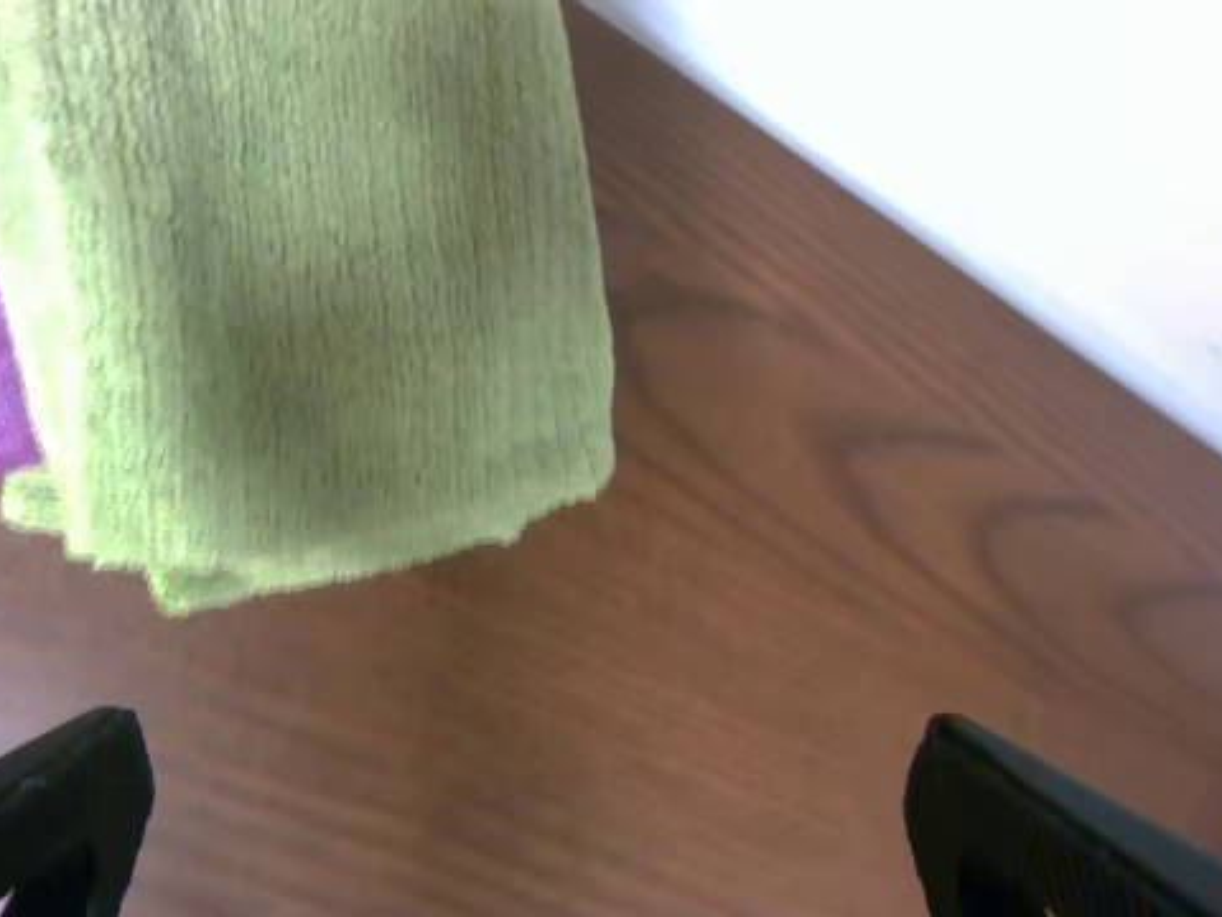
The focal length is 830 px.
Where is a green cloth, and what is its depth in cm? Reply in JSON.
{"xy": [273, 177], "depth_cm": 18.0}
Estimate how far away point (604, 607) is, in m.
0.290
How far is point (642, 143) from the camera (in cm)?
30.3
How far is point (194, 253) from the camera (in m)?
0.175
